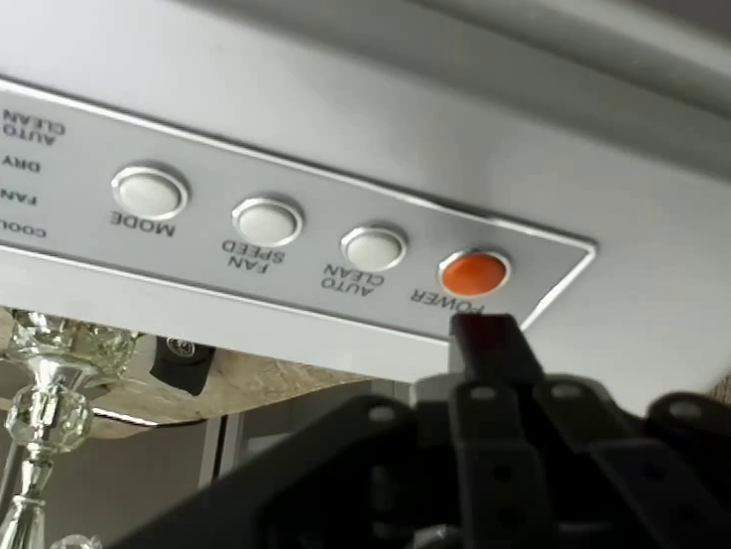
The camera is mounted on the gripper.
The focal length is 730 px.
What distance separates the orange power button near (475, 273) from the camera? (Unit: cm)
Around 17.5 cm.
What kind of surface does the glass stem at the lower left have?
Faceted, like cut glass
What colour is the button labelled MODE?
The MODE button is white.
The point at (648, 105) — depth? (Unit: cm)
Around 15.4 cm.
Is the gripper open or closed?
The gripper looks closed, with its fingers brought together at the tip.
